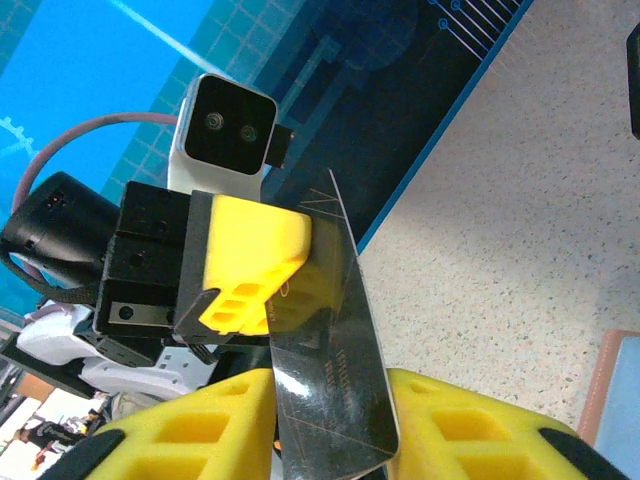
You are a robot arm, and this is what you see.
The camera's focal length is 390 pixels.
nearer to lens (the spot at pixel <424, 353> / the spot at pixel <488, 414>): The spot at pixel <488, 414>
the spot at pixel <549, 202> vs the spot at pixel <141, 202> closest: The spot at pixel <141, 202>
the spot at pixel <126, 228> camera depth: 16.6cm
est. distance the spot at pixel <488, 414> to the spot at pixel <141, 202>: 15.7cm
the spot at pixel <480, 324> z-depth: 33.8cm
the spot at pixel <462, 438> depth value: 7.1cm
